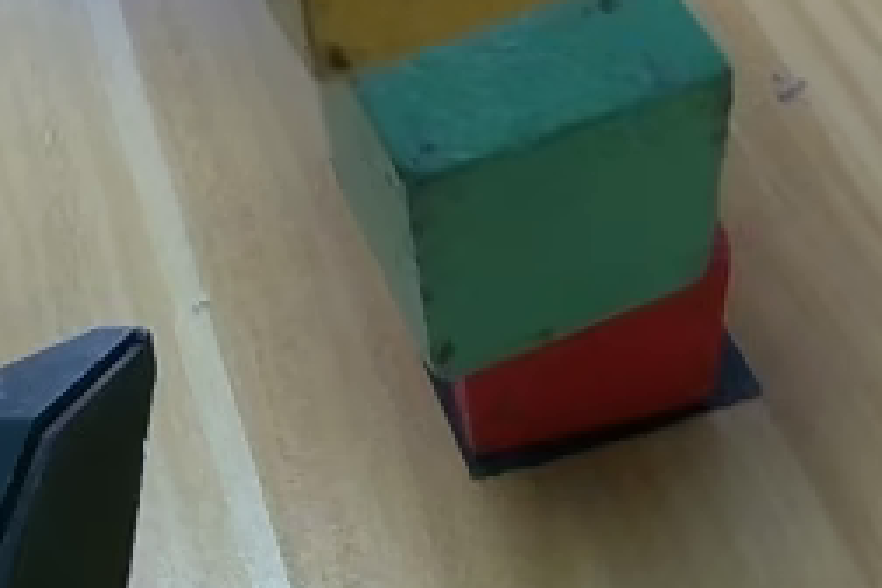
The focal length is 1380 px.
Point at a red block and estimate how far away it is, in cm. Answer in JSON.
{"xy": [642, 362], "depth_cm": 20.8}
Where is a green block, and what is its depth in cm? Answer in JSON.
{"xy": [533, 166], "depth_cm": 15.8}
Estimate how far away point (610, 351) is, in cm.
20.5
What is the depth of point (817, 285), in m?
0.234
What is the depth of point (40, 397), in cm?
10.6
